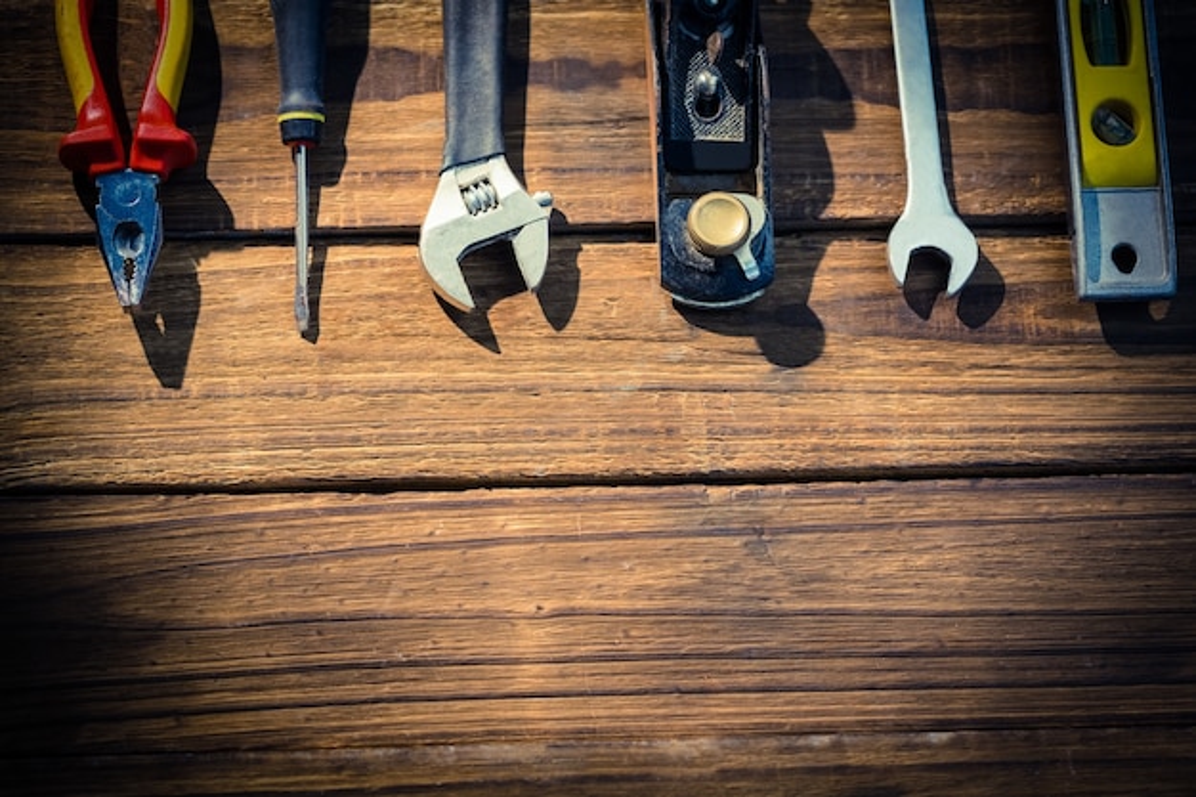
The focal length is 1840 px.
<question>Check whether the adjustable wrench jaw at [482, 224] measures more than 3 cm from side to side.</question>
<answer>Yes.</answer>
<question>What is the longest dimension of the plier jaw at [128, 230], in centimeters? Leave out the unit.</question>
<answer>5.9</answer>
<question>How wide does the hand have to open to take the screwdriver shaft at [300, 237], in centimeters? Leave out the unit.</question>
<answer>0.5</answer>
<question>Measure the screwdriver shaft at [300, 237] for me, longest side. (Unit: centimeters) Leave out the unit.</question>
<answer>8.0</answer>
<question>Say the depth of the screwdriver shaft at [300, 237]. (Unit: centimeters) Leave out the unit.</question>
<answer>78.5</answer>
